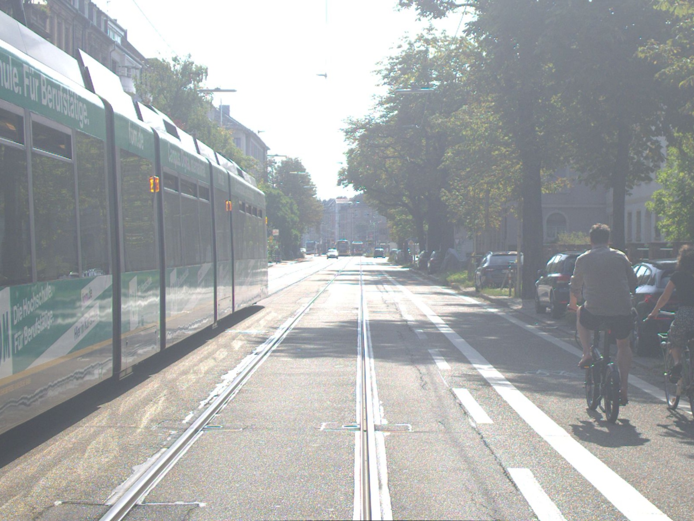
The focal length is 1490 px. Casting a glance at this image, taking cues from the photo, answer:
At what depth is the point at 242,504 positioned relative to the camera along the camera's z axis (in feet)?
29.5

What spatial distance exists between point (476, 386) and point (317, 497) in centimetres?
773

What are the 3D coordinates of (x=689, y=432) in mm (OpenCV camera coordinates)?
(3113, 1549, 13478)

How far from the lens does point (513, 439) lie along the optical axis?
1229 centimetres

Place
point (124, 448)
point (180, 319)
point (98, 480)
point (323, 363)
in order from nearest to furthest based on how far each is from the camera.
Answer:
1. point (98, 480)
2. point (124, 448)
3. point (180, 319)
4. point (323, 363)

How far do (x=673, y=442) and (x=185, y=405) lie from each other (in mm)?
4849

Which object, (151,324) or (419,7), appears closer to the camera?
(151,324)

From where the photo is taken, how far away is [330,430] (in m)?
12.8

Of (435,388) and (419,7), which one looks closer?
(435,388)

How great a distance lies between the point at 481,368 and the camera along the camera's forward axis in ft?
64.2

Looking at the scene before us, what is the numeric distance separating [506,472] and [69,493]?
3044mm

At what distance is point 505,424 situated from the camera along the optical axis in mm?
13276

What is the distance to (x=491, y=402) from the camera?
1530cm

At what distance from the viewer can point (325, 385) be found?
54.6 feet

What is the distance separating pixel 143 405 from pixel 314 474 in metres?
4.62

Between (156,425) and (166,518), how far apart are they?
452 centimetres

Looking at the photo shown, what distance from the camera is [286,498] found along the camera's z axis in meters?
9.24

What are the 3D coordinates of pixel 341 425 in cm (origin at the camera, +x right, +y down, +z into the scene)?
(-5, 144, 1312)

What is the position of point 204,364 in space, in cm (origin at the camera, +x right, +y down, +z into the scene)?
(-189, 137, 1971)

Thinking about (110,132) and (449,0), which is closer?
(110,132)

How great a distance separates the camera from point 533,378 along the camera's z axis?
18.4 metres

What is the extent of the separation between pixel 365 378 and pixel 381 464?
22.9 ft

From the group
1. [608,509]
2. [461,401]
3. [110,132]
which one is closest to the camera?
[608,509]
